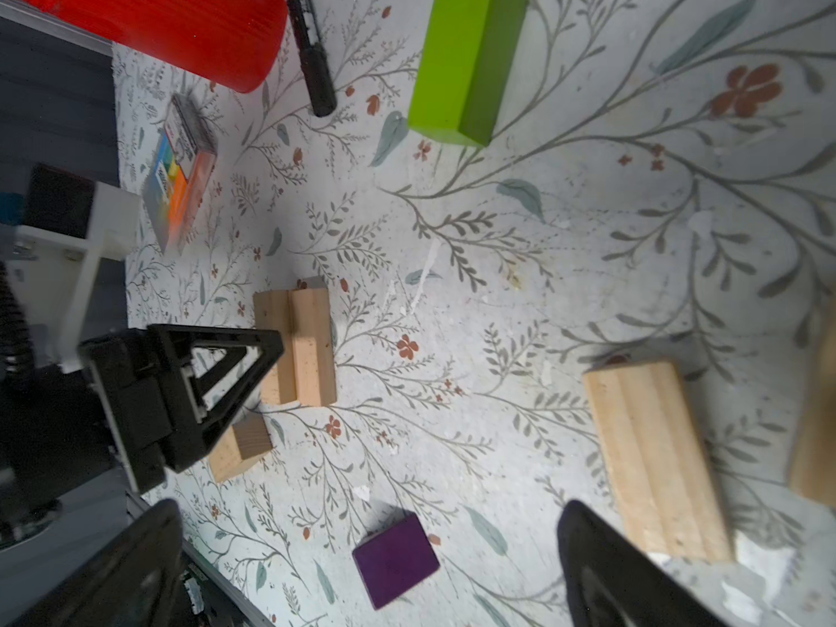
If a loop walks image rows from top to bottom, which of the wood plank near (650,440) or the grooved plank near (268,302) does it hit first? the grooved plank
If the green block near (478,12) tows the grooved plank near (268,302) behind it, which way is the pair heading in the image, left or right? right
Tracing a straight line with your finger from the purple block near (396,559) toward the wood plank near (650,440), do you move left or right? right
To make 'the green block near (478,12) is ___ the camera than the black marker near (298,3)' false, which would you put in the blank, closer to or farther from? farther from
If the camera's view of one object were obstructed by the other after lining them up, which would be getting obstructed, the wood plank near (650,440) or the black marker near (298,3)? the black marker
